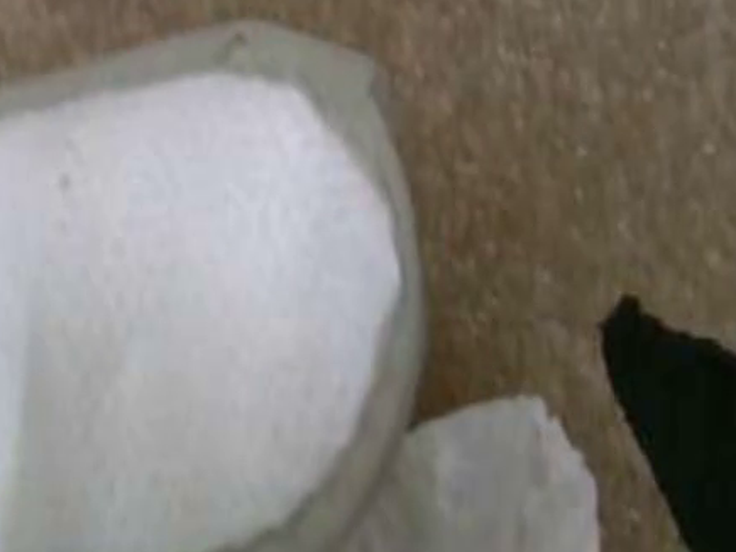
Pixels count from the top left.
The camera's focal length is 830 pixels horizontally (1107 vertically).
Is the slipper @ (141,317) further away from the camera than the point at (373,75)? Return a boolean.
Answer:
False
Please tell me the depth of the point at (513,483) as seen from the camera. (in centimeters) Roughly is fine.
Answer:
15 cm.
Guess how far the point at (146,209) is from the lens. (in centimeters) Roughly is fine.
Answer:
Maybe 15 cm.
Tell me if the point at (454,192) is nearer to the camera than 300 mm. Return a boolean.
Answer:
True
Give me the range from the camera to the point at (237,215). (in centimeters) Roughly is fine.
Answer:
Its depth is about 15 cm.
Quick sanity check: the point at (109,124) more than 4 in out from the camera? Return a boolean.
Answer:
True
